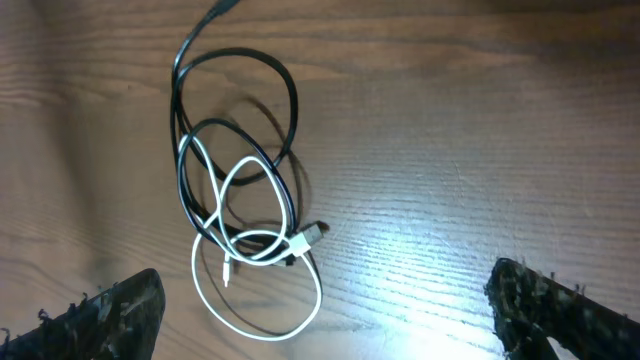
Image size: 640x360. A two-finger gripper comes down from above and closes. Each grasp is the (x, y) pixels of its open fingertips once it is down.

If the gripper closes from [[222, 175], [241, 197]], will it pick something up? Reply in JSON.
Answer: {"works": true}

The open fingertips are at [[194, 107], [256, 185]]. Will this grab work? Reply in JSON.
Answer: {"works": true}

